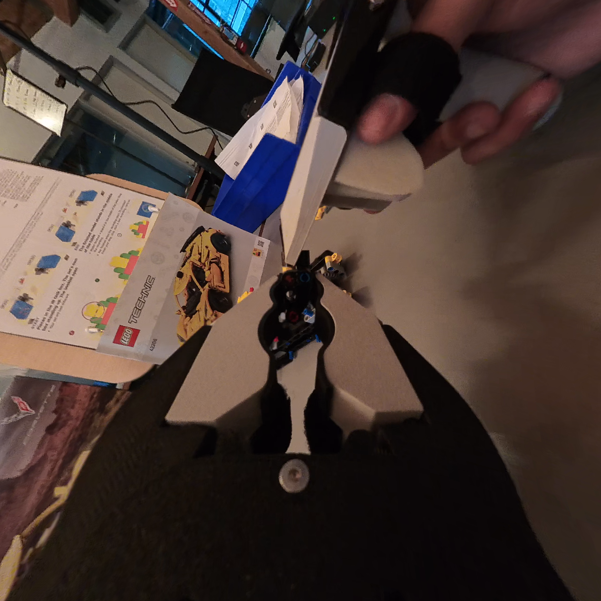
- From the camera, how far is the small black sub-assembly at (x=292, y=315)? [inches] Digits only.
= 5.1
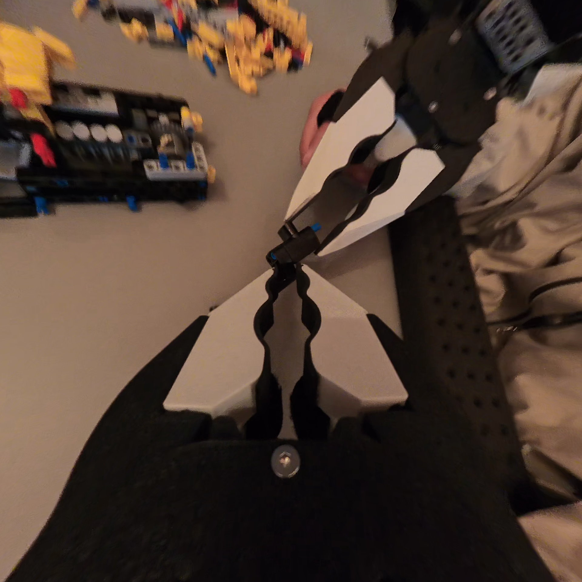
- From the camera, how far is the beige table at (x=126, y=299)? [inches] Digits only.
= 6.1
